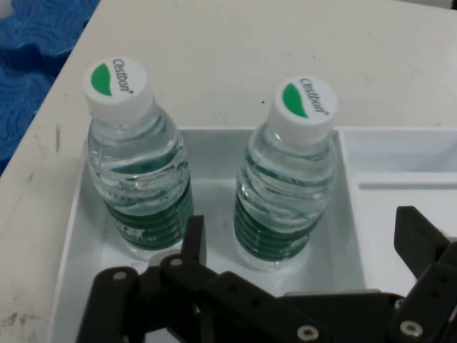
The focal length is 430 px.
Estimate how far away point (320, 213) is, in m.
0.271
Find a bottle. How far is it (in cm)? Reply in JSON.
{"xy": [286, 174], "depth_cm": 23.5}
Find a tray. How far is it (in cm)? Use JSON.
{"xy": [381, 155], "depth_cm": 36.4}
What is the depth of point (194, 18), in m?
0.516
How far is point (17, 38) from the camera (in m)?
0.532
